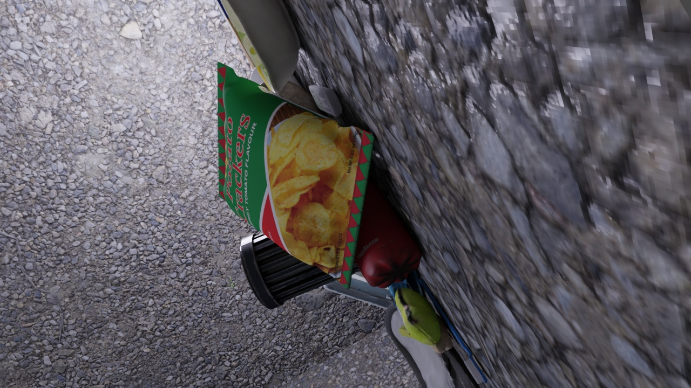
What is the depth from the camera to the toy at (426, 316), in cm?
70.6
